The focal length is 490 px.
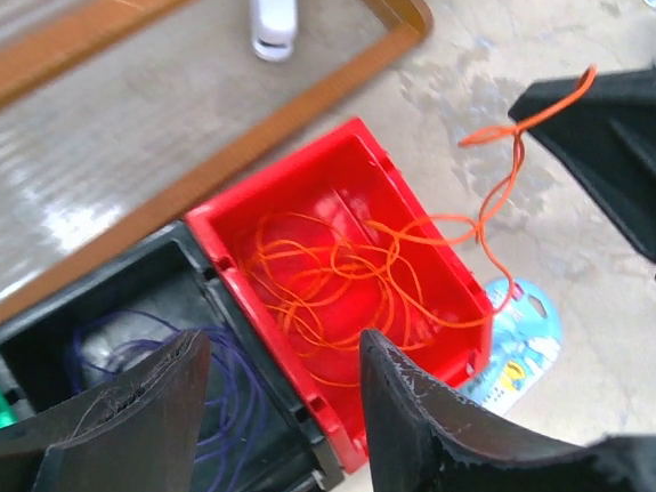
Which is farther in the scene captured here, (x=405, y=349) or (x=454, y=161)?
(x=454, y=161)

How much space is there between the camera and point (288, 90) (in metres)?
0.394

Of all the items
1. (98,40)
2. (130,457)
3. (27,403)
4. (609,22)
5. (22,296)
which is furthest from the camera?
(609,22)

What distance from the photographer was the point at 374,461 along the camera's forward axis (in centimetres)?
11.7

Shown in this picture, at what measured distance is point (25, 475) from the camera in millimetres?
49

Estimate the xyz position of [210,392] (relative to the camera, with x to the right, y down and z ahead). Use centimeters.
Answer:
(-7.7, 9.6, 31.6)

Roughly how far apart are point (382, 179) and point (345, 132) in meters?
0.036

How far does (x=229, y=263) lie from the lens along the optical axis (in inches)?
10.36

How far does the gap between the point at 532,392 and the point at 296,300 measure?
202mm

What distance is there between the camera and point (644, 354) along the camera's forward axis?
1.375 feet

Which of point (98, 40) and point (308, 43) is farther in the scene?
point (308, 43)

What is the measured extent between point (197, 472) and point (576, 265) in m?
0.342

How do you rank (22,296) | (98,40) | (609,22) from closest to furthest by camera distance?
(98,40) < (22,296) < (609,22)

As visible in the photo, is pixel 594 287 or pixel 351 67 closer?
pixel 351 67

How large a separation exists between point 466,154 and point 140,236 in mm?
272

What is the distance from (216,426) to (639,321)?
0.361 m

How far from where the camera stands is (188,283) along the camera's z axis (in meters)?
0.327

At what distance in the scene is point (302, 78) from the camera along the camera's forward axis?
40.0cm

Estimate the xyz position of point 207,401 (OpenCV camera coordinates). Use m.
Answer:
(-0.079, 0.101, 0.313)

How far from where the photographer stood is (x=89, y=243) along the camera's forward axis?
1.017 feet

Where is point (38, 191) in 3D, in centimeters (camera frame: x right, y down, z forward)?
(-20.1, -3.8, 33.1)

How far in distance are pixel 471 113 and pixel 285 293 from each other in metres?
0.234

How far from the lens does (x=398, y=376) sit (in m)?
0.103
